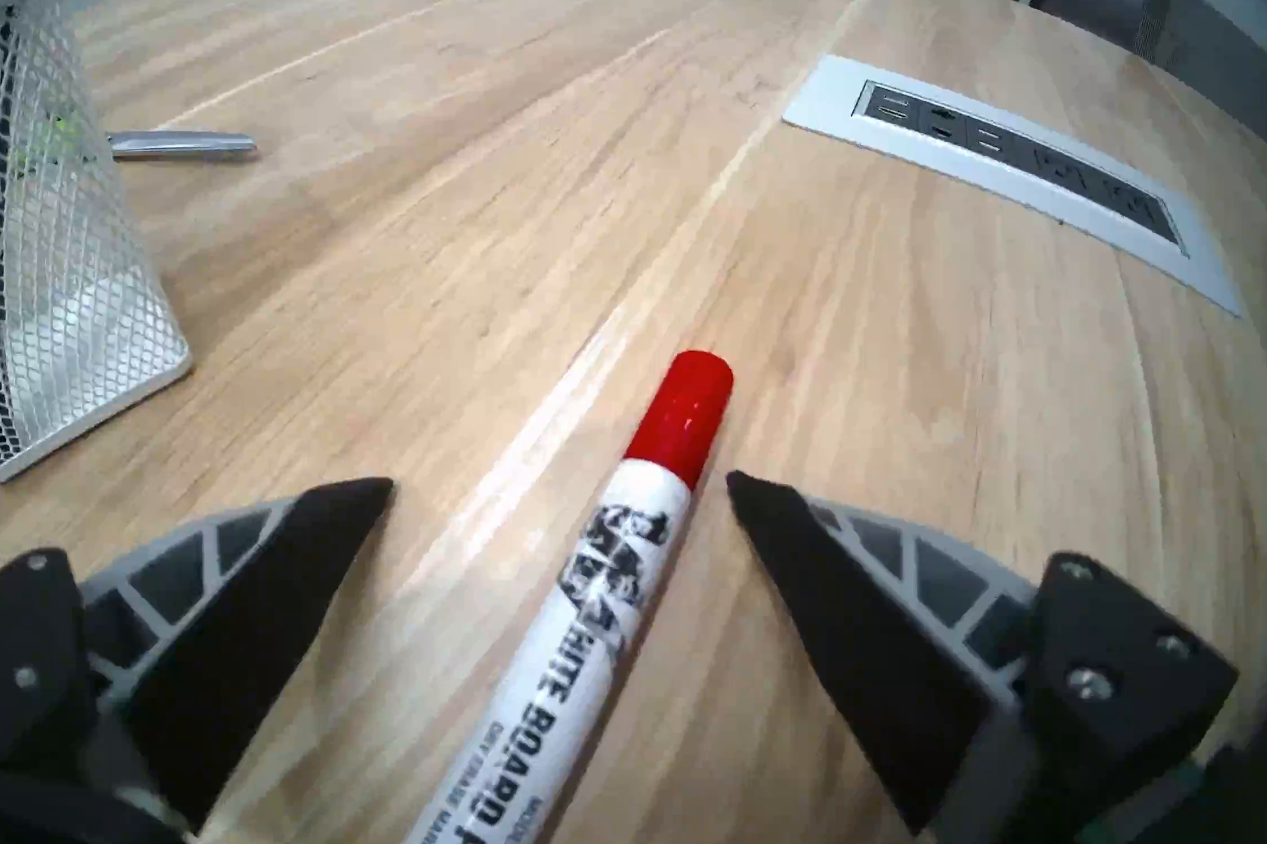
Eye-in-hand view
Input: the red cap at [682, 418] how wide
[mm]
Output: Approx. 16 mm
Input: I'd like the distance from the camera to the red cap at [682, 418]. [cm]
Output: Approx. 11.9 cm
